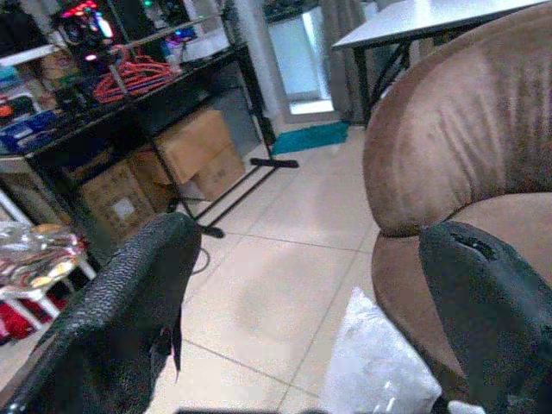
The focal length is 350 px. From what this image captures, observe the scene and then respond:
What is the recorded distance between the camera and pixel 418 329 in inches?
24.51

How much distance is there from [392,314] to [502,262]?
66.0 cm

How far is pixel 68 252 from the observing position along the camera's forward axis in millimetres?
1352

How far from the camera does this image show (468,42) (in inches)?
30.67

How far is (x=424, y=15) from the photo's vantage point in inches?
42.68

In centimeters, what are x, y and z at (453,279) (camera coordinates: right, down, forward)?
(4.2, 1.8, 8.5)

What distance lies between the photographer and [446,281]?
3.48 inches

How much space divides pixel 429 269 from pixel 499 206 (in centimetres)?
81.7

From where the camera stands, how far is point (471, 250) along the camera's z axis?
0.079 metres

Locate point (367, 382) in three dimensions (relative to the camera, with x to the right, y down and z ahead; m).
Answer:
(0.152, 0.309, 0.620)

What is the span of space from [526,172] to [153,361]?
91.6 centimetres

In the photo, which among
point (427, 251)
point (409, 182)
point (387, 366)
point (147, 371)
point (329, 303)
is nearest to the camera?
point (147, 371)

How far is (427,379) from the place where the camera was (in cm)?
55.6

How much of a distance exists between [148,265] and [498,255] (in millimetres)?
73

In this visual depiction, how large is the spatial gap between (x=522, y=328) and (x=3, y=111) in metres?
1.944

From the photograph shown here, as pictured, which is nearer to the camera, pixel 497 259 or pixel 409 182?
pixel 497 259

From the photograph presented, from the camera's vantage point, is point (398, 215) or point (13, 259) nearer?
point (398, 215)

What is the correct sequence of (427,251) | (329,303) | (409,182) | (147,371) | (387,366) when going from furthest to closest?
(329,303) → (409,182) → (387,366) → (427,251) → (147,371)

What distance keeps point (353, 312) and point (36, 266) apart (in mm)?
1190

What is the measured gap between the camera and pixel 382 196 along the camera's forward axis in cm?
74.9

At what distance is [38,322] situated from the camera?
58.37 inches

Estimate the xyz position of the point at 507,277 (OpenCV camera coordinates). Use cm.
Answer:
(4.5, 1.4, 7.0)

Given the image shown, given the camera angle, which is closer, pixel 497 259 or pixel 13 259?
pixel 497 259
